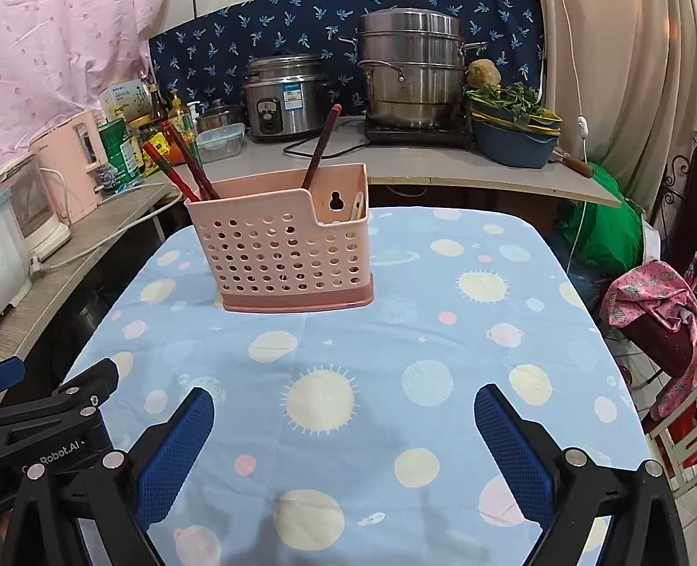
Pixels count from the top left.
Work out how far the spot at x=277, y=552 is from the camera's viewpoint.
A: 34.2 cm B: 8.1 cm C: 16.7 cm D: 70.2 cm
C
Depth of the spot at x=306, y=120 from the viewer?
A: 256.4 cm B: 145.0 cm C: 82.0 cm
C
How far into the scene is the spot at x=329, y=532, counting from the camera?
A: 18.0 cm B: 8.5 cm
A
